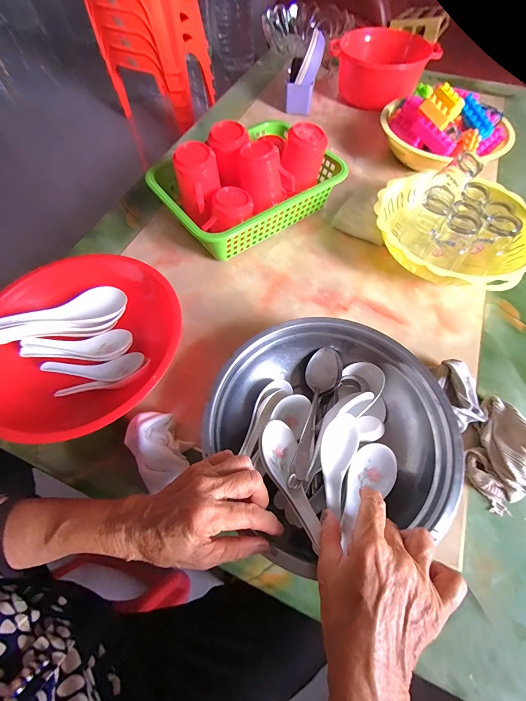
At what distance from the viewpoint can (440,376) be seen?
1.261ft

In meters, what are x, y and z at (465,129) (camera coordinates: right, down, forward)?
(0.396, -0.431, 0.571)

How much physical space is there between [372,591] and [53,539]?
25.3 centimetres

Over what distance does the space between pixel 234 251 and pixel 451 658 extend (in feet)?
1.815

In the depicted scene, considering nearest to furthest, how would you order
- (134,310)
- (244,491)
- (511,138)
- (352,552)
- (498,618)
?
(352,552)
(244,491)
(498,618)
(134,310)
(511,138)

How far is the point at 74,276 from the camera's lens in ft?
1.340

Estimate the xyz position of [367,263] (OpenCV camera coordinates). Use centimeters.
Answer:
(18.0, -14.9, 50.4)

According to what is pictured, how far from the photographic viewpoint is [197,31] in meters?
1.438

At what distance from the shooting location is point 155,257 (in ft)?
1.676

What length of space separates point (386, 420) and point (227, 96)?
93.4 cm

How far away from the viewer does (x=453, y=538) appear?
31.9cm

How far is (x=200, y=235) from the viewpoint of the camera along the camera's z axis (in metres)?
0.435

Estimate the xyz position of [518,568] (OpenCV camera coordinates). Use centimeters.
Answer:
(26.4, 22.6, 30.3)

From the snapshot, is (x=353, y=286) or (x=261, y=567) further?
(x=353, y=286)

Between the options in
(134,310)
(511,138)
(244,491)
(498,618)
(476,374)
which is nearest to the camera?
(244,491)

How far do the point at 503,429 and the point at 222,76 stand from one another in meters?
2.757

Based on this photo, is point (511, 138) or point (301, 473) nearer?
point (301, 473)

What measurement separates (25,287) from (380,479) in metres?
0.503

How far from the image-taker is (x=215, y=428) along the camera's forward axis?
0.319 meters

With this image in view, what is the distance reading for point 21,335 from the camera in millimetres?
367

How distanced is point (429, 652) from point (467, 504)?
14.7cm

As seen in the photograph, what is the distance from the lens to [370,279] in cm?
48.5

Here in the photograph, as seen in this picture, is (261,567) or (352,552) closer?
(352,552)
